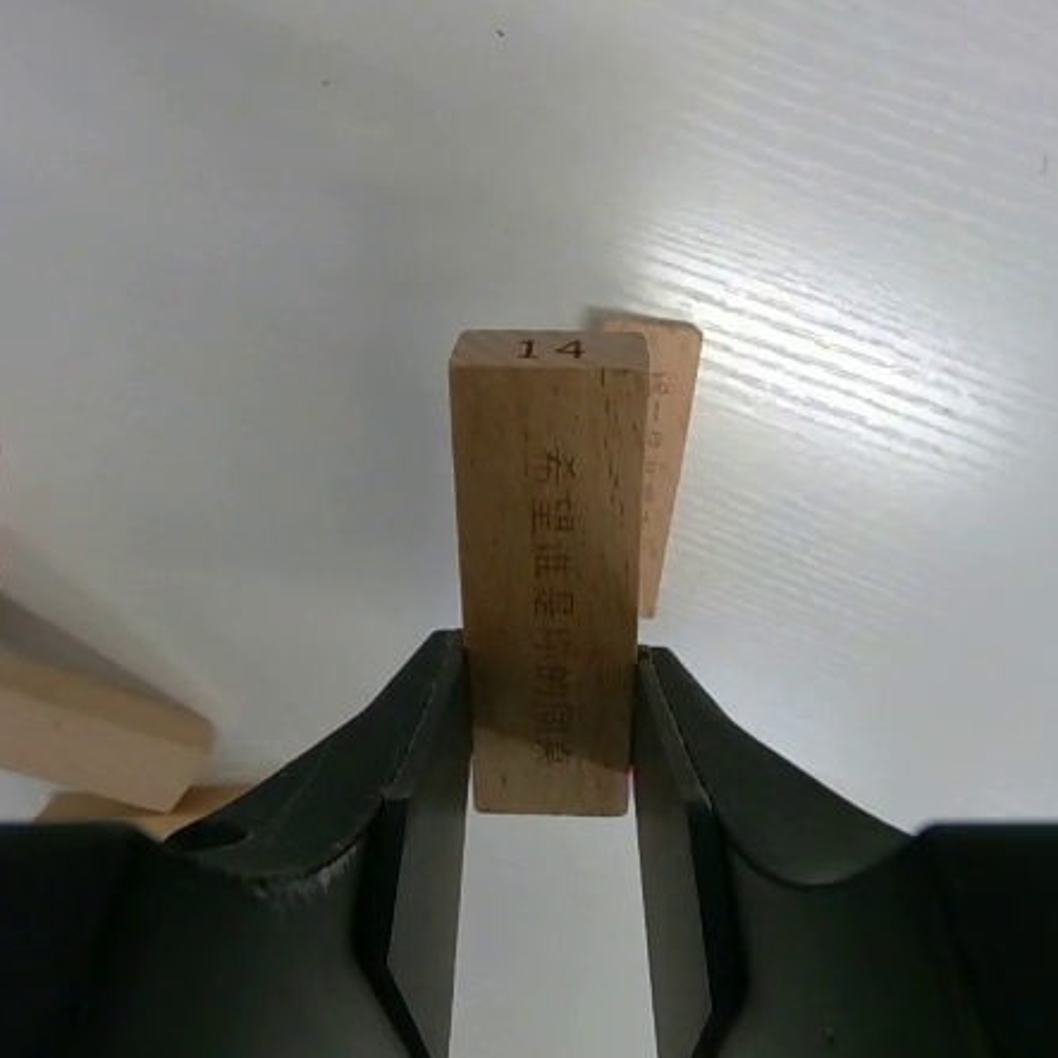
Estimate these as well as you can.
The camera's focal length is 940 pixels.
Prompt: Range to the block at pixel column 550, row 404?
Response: Roughly 11.4 centimeters.

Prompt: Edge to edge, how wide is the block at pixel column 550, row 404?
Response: Roughly 2.3 centimeters.

